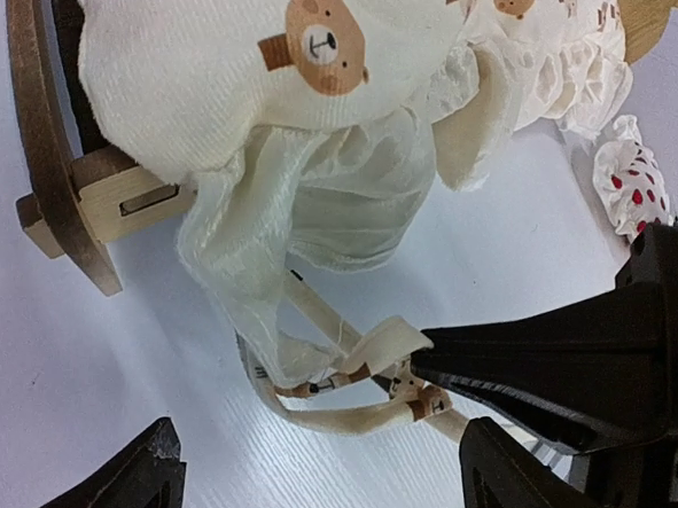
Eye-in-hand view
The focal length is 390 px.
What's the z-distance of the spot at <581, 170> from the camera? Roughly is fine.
40 cm
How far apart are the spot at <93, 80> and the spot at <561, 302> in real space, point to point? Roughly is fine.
36 cm
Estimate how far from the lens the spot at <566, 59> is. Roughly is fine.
21 cm
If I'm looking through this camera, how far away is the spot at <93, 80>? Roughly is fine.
7 cm
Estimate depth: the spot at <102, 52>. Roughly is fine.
7 cm
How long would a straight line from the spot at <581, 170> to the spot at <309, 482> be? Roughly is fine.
43 cm
